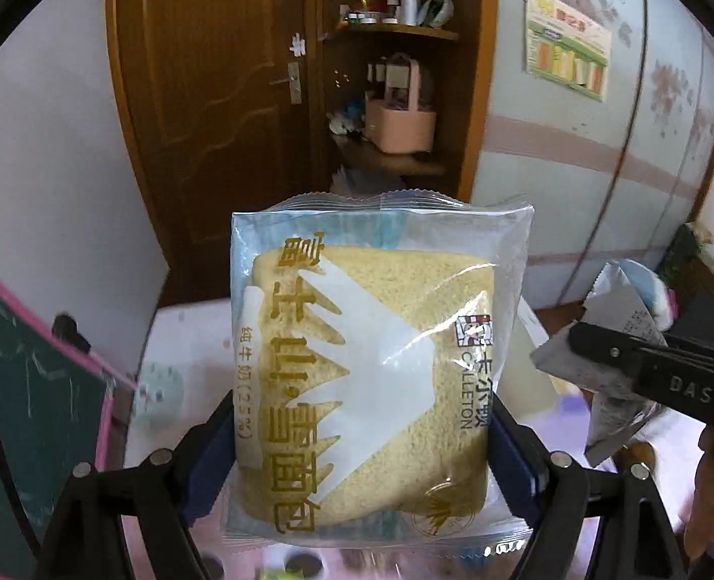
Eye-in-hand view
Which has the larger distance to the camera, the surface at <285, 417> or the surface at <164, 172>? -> Ranking the surface at <285, 417> and the surface at <164, 172> by depth, the farther comes out as the surface at <164, 172>.
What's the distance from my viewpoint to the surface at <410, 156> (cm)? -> The range from the camera to the surface at <410, 156> is 83.6 centimetres.
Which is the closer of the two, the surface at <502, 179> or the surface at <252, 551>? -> Looking at the surface at <502, 179> and the surface at <252, 551>, what sits nearer the lens is the surface at <252, 551>.
